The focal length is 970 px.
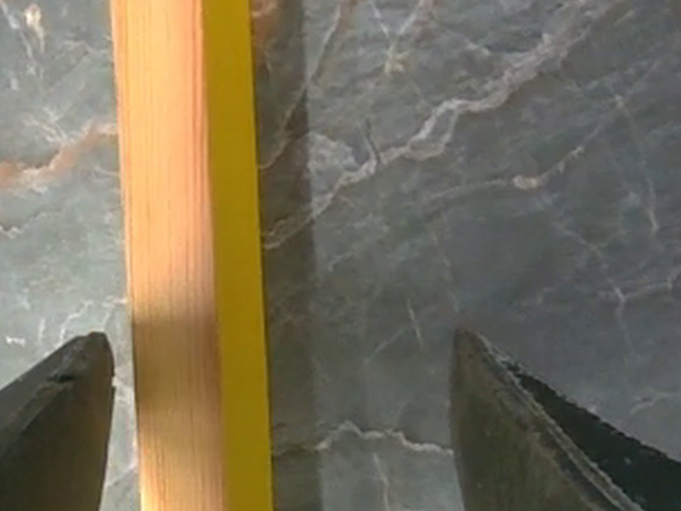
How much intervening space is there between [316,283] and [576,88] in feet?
0.167

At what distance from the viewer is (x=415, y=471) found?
0.522ft

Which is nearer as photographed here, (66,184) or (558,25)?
(558,25)

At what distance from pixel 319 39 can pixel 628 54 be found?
0.047 meters

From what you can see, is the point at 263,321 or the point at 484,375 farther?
the point at 263,321

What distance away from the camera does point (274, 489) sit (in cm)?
16.6

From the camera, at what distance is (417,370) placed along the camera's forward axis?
0.157 meters

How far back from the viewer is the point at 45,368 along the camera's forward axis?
12.5 centimetres

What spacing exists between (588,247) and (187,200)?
0.205ft

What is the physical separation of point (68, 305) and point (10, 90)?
0.132ft

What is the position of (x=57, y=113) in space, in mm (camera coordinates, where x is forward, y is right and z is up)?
(169, -50, 25)

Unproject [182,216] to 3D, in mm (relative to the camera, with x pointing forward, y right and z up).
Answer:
(155, -26, 6)

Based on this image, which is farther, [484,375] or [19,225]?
[19,225]

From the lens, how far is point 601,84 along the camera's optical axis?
14.5 centimetres

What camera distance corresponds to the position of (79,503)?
0.404ft

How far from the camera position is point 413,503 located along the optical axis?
160 mm

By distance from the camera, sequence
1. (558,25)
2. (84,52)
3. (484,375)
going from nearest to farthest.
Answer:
(484,375) < (558,25) < (84,52)

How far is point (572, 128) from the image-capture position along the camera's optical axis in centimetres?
14.7

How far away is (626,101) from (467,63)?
0.95 inches

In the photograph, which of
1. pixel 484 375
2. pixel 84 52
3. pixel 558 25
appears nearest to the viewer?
pixel 484 375

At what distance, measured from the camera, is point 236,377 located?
0.157 m

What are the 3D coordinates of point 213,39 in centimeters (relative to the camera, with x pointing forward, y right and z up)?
(15.2, -2.0, 3.4)
